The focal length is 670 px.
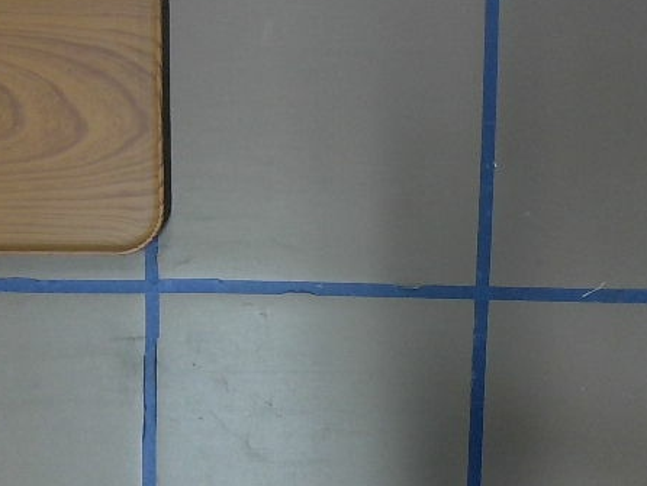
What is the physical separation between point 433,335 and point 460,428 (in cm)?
7.2

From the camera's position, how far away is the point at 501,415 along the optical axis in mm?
489

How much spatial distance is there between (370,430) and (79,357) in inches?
8.77

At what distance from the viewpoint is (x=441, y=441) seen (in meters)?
0.489

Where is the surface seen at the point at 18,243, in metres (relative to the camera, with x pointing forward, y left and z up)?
(0.490, 0.224, 0.000)

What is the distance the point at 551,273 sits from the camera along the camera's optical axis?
488 mm

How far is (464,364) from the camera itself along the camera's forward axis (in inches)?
19.25

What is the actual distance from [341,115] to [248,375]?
0.201 meters

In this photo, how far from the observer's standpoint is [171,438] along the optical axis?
492 mm

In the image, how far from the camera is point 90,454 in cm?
49.2

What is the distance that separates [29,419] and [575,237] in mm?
424

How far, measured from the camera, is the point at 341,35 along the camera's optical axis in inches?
19.21

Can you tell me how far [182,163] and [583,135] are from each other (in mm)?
289

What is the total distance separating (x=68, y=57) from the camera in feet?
1.601

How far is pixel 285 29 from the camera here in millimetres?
488

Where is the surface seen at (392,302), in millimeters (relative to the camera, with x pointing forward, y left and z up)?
(489, -50, -44)

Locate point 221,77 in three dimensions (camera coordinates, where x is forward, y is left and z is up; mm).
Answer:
(489, 74, 119)

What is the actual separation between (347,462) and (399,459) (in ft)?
0.127
